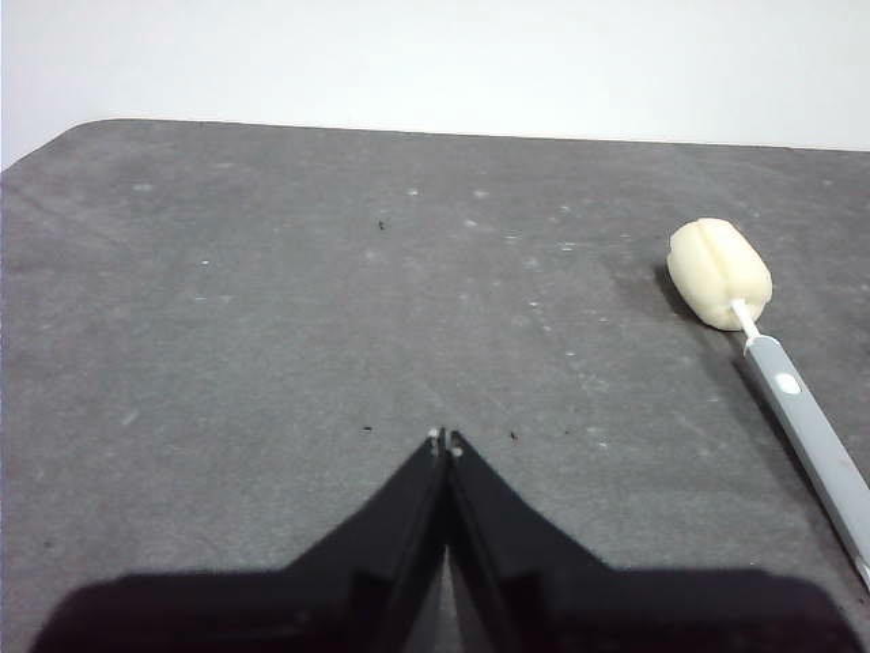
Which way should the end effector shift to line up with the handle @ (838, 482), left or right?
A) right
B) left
A) right
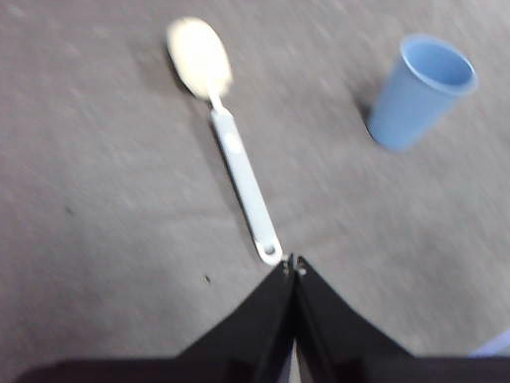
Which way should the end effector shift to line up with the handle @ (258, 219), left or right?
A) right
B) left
B) left
